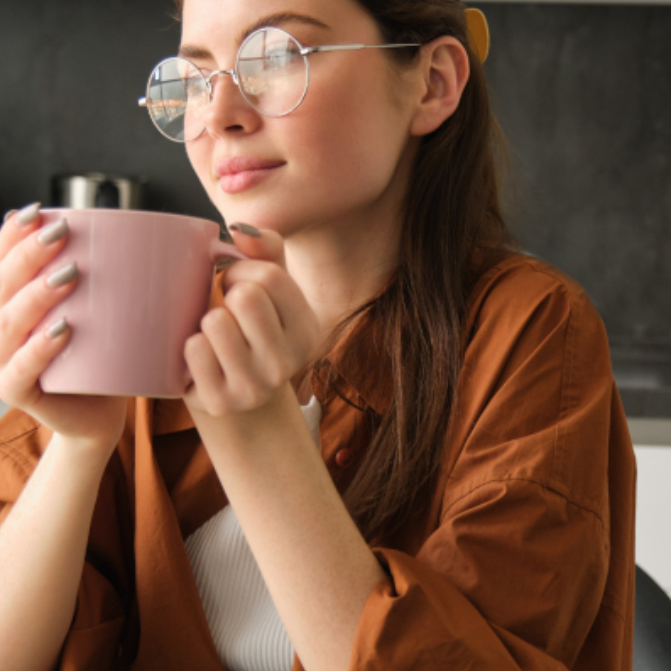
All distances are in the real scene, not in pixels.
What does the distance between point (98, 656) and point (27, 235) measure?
0.36 metres

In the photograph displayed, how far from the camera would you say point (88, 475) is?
0.73 metres

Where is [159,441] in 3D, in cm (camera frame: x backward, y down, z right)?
(-88, 8, -14)

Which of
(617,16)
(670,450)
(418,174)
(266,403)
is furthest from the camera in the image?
(617,16)

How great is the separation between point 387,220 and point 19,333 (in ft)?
1.67

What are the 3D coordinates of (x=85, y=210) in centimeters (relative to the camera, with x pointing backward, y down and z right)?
(-54, -6, -12)

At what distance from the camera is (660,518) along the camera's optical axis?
5.99 ft

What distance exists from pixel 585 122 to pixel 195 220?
6.66 feet

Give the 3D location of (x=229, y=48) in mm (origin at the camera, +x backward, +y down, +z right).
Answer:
(-866, -218, -81)

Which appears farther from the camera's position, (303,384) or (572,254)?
(572,254)

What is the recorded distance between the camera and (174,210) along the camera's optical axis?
8.08 feet

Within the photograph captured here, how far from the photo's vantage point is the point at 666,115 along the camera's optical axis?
243 centimetres

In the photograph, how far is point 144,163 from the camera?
8.21 ft

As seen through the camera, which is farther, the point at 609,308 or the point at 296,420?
the point at 609,308

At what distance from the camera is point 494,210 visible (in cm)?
109

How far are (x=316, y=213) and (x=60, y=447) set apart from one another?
0.96ft

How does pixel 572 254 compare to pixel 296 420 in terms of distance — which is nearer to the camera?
pixel 296 420

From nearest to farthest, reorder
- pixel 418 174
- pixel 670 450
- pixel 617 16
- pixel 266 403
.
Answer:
pixel 266 403 → pixel 418 174 → pixel 670 450 → pixel 617 16

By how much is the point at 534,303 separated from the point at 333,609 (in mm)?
313

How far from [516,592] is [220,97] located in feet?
1.37

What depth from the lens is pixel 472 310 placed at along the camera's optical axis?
919 millimetres

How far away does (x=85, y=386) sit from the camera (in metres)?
0.55

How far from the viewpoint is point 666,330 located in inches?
96.7
